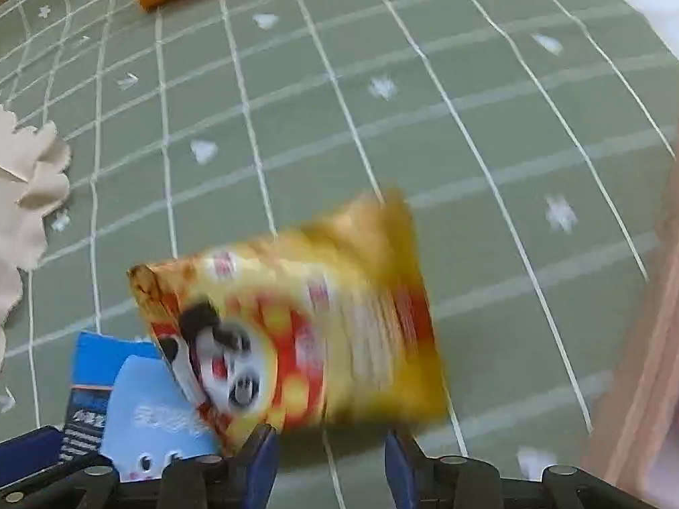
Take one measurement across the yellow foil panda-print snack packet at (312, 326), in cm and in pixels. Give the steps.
True size: about 9.7 cm
Edges: (163, 356), (429, 303)
Size in pixels = sqrt((429 - 163)^2 + (356 - 303)^2) = 271 px
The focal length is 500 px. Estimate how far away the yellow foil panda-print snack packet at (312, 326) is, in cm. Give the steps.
Depth = focal length * true size / size in pixels = 500 * 9.7 / 271 = 17.9 cm
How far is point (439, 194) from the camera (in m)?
0.21
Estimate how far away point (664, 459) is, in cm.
15.6
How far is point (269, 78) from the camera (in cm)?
26.1
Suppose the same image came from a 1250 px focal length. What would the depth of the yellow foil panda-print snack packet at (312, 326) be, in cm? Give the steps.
Depth = focal length * true size / size in pixels = 1250 * 9.7 / 271 = 44.7 cm
